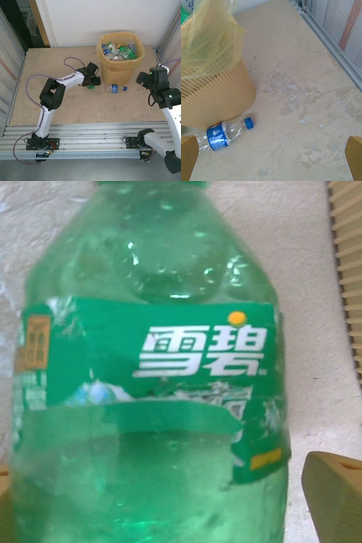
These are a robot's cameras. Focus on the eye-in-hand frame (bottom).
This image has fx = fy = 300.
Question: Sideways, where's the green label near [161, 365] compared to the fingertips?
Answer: Roughly 0.003 metres left for the green label near [161, 365].

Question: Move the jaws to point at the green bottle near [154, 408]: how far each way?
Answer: The offset is 0.004 metres left and 0.039 metres up.

